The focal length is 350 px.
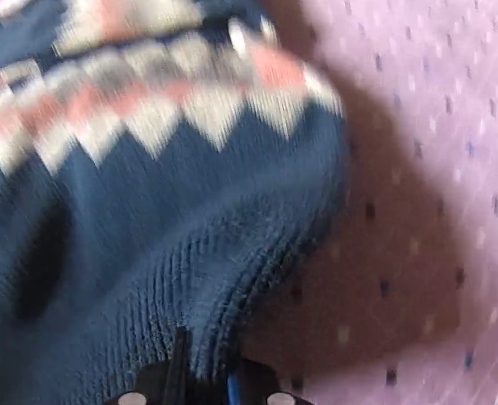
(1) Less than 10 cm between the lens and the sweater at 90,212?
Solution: no
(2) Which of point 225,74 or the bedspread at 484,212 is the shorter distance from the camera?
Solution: bedspread at 484,212
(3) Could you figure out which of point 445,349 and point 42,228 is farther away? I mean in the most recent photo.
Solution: point 42,228
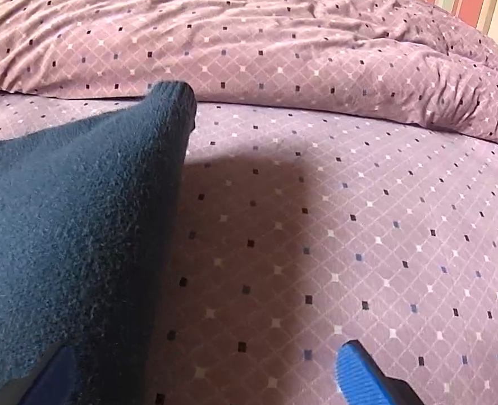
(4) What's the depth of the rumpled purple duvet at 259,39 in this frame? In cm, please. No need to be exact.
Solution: 47
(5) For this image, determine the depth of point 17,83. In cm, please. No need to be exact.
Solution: 46
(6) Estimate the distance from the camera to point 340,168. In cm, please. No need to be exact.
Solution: 41
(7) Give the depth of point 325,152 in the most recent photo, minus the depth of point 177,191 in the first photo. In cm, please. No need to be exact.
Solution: 22
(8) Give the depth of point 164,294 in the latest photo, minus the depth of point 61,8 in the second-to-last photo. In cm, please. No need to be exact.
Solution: -8
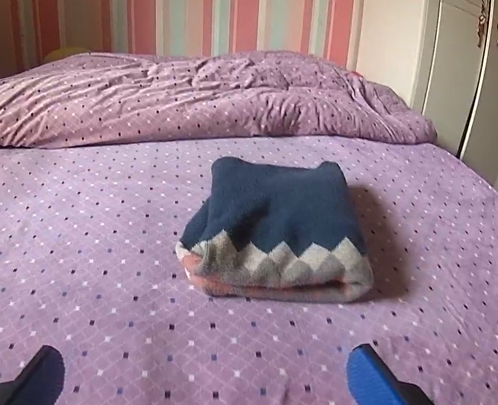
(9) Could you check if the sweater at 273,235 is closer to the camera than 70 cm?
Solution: yes
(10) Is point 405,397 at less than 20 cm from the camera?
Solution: yes
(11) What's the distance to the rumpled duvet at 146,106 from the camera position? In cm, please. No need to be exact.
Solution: 89
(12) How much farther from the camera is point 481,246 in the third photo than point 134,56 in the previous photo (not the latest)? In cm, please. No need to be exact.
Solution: 17
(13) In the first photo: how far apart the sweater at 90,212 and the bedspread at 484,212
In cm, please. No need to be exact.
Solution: 27
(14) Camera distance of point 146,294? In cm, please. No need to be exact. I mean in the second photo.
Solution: 19
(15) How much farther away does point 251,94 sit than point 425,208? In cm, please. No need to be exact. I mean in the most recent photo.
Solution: 27
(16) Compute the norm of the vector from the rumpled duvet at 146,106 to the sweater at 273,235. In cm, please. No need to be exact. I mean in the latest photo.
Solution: 60
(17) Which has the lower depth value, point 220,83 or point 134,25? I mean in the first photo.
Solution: point 220,83
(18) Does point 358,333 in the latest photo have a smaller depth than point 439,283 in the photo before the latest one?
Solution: no
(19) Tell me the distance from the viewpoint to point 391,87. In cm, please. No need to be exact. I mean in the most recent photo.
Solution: 149
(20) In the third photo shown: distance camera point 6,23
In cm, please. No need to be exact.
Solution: 137
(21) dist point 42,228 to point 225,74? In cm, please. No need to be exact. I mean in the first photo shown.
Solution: 18
